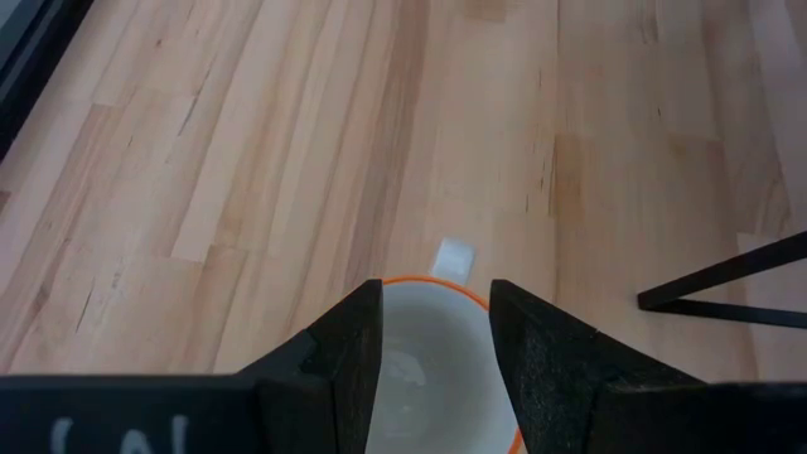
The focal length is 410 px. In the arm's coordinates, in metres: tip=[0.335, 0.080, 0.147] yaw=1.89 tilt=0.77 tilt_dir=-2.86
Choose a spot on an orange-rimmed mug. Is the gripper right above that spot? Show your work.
Orange-rimmed mug: pixel (430, 328)
Going straight down, the gripper lands at: (425, 342)
Gap right in the picture ≈ 0.002 m
Gap up in the picture ≈ 0.006 m
Picture right, in the arm's axes = (cos(yaw), sin(yaw)) = (cos(1.89), sin(1.89)) = (-0.314, 0.949)
Picture up, in the arm's axes = (-sin(yaw), cos(yaw)) = (-0.949, -0.314)
Move = gap right × picture right + gap up × picture up = 0.002 × (-0.314, 0.949) + 0.006 × (-0.949, -0.314) = (-0.006, 0.000) m
New position = tip + move = (0.335, 0.080) + (-0.006, 0.000) = (0.329, 0.080) m
Distance to move = √((-0.006)² + 0.000²) = 0.006 m
Lined up (within 0.02 m)? 0.006 < 0.02, so yes
